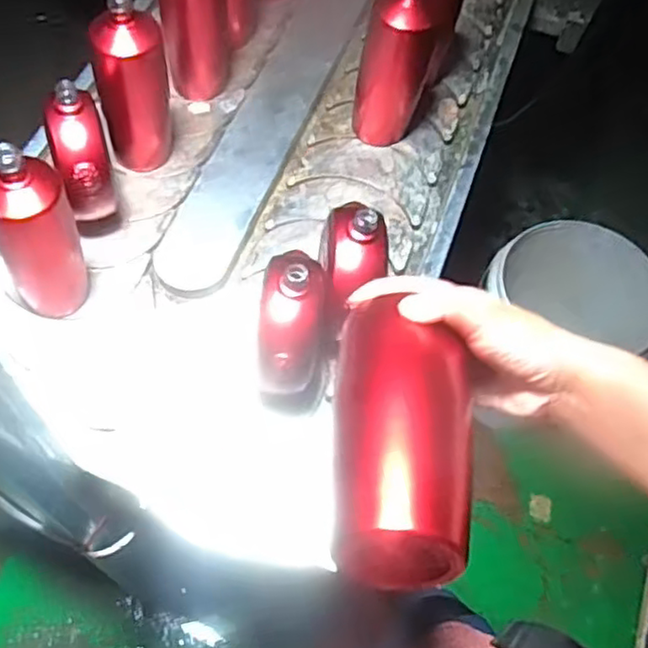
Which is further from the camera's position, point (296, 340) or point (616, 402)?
point (296, 340)

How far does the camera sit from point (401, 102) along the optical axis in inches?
34.41

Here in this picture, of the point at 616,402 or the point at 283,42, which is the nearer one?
the point at 616,402

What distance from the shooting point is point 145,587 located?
119.5 cm

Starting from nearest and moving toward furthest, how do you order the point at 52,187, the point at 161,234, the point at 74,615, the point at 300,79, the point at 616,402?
the point at 616,402 < the point at 52,187 < the point at 161,234 < the point at 300,79 < the point at 74,615

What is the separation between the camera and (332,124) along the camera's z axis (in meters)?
0.921

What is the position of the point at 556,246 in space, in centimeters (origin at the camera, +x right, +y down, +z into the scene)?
(42.5, -13.7, 129.6)

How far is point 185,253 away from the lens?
0.785 meters

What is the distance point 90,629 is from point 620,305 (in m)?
1.148

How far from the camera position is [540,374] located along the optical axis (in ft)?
1.345

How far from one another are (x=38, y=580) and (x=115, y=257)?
30.30 inches

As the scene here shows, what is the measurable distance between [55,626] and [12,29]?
65.05 inches

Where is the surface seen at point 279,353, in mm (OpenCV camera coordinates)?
(-44, 30, 641)

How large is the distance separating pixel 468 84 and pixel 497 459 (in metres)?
0.765

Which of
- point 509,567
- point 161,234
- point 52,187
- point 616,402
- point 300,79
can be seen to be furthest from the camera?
point 509,567

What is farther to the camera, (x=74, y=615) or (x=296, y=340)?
(x=74, y=615)

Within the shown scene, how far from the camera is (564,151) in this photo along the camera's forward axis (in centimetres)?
191.1

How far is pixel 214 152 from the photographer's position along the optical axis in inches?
34.23

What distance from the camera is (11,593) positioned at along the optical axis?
1.155 meters

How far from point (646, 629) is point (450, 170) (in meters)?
0.913

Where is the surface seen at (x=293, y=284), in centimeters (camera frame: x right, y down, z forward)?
(-3.0, -3.4, 60.5)

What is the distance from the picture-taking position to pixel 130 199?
32.16 inches

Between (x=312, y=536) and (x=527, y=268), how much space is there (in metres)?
0.653
